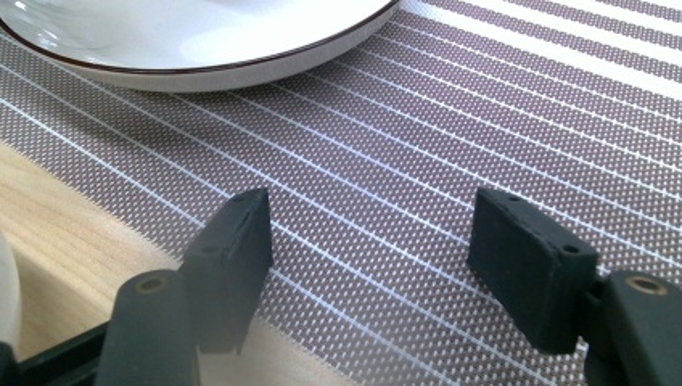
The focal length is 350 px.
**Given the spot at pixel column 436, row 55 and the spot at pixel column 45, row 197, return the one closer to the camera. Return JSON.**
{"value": "spot at pixel column 45, row 197"}

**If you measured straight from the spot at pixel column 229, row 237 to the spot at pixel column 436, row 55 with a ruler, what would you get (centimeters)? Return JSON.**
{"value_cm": 12.9}

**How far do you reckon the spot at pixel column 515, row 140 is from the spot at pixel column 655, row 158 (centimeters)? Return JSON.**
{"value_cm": 4.9}

